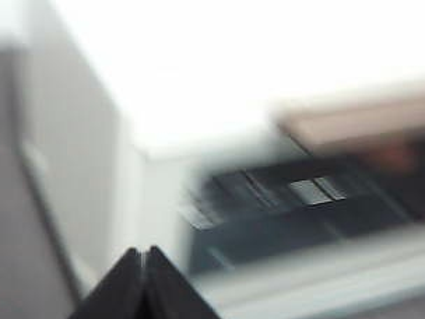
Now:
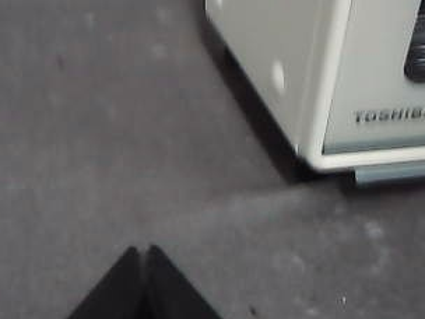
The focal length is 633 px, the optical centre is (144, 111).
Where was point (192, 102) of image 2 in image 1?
[14, 261]
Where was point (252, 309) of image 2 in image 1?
out of view
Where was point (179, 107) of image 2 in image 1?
[2, 267]
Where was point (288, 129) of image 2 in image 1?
hidden
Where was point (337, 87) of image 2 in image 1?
hidden
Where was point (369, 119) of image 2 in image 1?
hidden
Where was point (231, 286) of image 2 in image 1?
out of view
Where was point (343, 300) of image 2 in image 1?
out of view
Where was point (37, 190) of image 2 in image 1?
out of view
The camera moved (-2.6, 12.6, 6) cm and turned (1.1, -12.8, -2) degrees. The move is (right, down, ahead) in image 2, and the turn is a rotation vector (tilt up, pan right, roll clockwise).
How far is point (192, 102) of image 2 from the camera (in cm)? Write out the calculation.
Same point in image 1: (14, 261)
Lens distortion: small
Corrected for the turn = (14, 261) rotated by (-1.1, 12.8, 2) degrees = (152, 268)
Disparity in y = 268 - 102 = 166 px
Pixels from centre = 268 - 111 = 157 px
Depth = (focal length * move down - pixels from centre * move ahead) / disparity = (633 * 12.6 - 157 * 6) / 166 = (7975.8 - 942) / 166 = 7033.8 / 166 = 42.4 cm
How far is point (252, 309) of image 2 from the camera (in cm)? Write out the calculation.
Same point in image 1: out of view, so can't triangulate
Depth: about 27.4 cm
